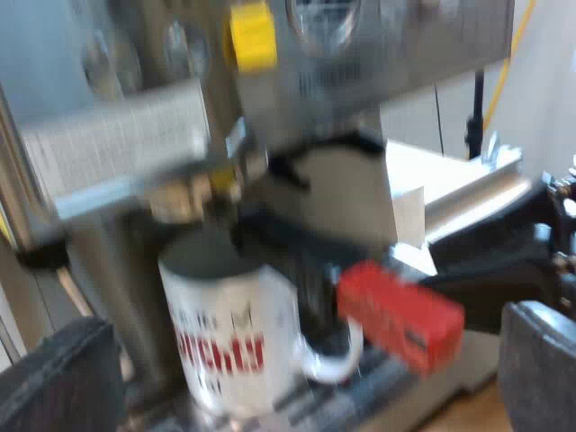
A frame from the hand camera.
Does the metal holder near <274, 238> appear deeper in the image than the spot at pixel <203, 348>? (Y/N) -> N
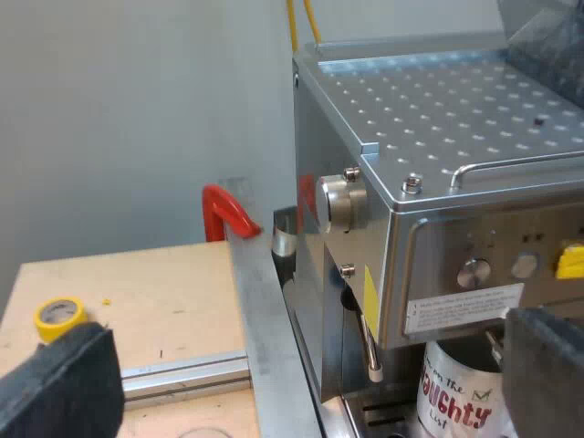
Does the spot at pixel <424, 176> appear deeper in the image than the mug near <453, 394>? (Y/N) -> N
